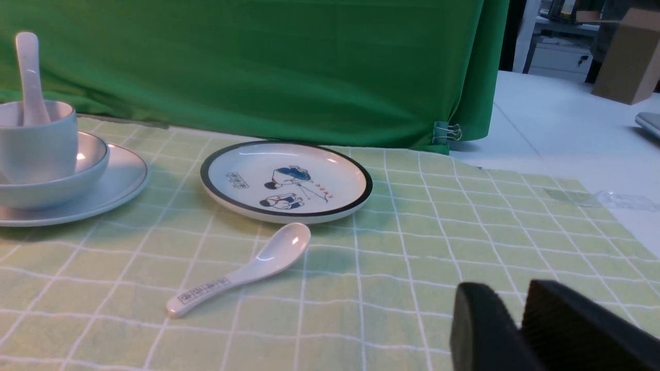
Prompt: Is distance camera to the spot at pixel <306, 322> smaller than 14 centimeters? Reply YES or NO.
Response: NO

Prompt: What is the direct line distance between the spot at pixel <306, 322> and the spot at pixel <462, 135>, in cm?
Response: 41.6 centimeters

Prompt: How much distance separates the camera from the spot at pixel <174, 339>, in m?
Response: 0.326 meters

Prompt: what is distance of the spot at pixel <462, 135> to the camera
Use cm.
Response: 66.9 centimeters

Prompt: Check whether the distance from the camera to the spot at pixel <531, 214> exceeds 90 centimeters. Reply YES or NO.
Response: NO

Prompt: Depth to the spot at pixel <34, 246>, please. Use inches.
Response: 15.7 inches

